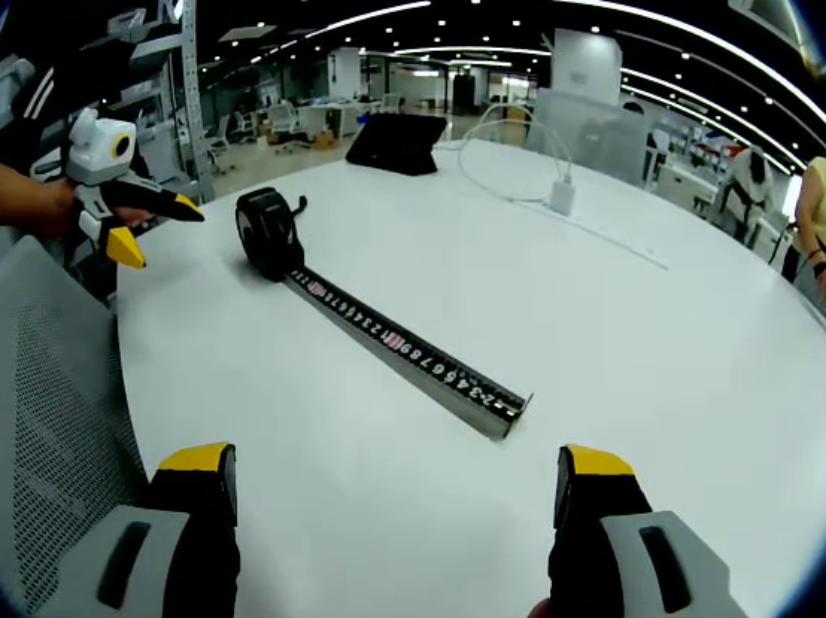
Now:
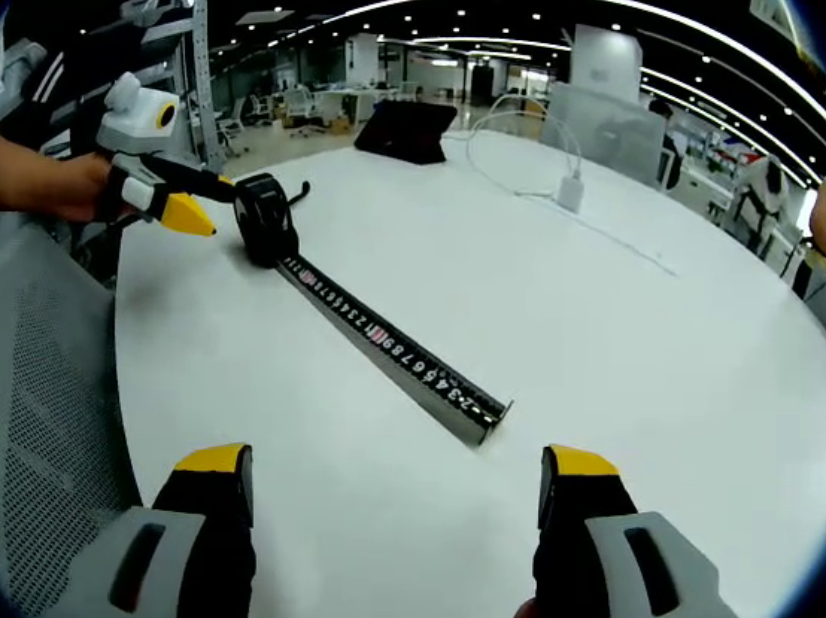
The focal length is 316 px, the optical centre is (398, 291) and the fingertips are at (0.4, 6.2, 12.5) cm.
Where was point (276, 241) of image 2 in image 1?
[282, 255]
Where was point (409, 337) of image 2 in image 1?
[425, 341]
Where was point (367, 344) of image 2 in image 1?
[384, 350]
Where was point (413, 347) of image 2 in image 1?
[431, 351]
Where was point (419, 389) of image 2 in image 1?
[440, 390]
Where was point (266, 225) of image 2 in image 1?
[271, 238]
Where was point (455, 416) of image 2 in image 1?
[478, 412]
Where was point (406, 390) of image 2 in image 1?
[426, 392]
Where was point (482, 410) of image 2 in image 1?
[504, 404]
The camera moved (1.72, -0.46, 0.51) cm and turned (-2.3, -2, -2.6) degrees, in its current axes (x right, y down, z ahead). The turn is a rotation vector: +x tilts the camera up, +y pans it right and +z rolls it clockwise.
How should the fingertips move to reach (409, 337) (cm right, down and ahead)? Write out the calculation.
In image 1: (425, 341)
Lens distortion: small
Corrected for the turn = (425, 341) rotated by (2.3, 2, 2.6) degrees = (434, 330)
Disparity in x = 434 - 409 = 25 px
Pixels from centre = 434 - 398 = 36 px
Depth = (focal length × move right - pixels from centre × move ahead) / disparity = (316 × 1.72 - 36 × 0.51) / 25 = (543.52 - 18.36) / 25 = 525.16 / 25 = 21.0 cm
Right of the camera = (x - centre x) × depth / focal length = (409 - 398) × 21.0 / 316 = 0.7 cm
Down from the camera = (y - centre y) × depth / focal length = (337 - 291) × 21.0 / 316 = 3.1 cm
From the fingertips = (right, down, depth) - fingertips = (0.7, 3.1, 21.0) - (0.4, 6.2, 12.5) = (0.3, -3.1, 8.5) cm
Between the fingers? no
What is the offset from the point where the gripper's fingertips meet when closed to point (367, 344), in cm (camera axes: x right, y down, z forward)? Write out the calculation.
In image 1: (384, 350)
Lens distortion: small
Corrected for the turn = (384, 350) rotated by (2.3, 2, 2.6) degrees = (393, 336)
Disparity in x = 393 - 367 = 26 px
Pixels from centre = 393 - 398 = -5 px
Depth = (focal length × move right - pixels from centre × move ahead) / disparity = (316 × 1.72 - (-5) × 0.51) / 26 = (543.52 - (-2.55)) / 26 = 546.07 / 26 = 21.0 cm
Right of the camera = (x - centre x) × depth / focal length = (367 - 398) × 21.0 / 316 = -2.1 cm
Down from the camera = (y - centre y) × depth / focal length = (344 - 291) × 21.0 / 316 = 3.5 cm
From the fingertips = (right, down, depth) - fingertips = (-2.1, 3.5, 21.0) - (0.4, 6.2, 12.5) = (-2.5, -2.7, 8.5) cm
Between the fingers? no
